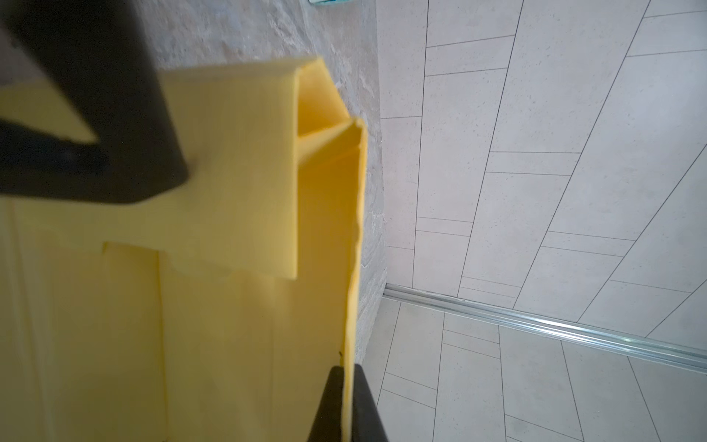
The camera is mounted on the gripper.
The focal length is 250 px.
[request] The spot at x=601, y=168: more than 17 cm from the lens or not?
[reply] yep
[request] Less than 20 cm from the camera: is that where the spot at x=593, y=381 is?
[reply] nope
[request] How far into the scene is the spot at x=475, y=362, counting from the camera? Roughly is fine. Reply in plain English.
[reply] Depth: 60 cm.
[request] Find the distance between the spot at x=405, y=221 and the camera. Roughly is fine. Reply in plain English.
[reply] I'd estimate 61 cm.
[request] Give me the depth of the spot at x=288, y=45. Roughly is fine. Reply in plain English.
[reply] About 19 cm from the camera.
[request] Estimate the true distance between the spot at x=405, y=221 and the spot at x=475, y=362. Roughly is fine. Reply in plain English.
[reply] Around 36 cm.
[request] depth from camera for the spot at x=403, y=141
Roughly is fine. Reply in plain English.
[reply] 50 cm or so.
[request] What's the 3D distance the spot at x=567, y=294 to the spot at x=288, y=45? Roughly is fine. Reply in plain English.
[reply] roughly 73 cm
